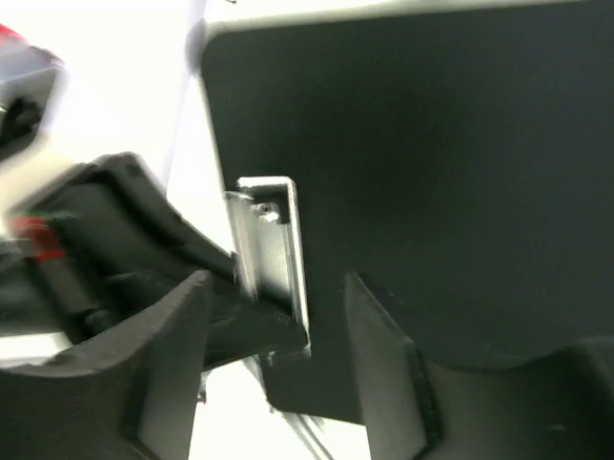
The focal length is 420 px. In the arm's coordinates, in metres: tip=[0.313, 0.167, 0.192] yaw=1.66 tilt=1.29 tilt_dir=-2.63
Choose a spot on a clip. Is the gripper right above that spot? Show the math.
Clip: pixel (272, 239)
Spot straight below the gripper: (534, 291)
Offset right in the image ≈ -0.020 m
Offset up in the image ≈ 0.019 m
Image right, in the arm's axes = (cos(yaw), sin(yaw)) = (cos(1.66), sin(1.66)) = (-0.089, 0.996)
Image up, in the arm's axes = (-sin(yaw), cos(yaw)) = (-0.996, -0.089)
Move = offset right · image right + offset up · image up = -0.020 · (-0.089, 0.996) + 0.019 · (-0.996, -0.089) = (-0.017, -0.022) m
Goal = tip + move = (0.313, 0.167) + (-0.017, -0.022) = (0.296, 0.145) m
Length of the move = √((-0.017)² + (-0.022)²) = 0.028 m
Lined up (within 0.02 m)? 0.028 ≥ 0.02, so no
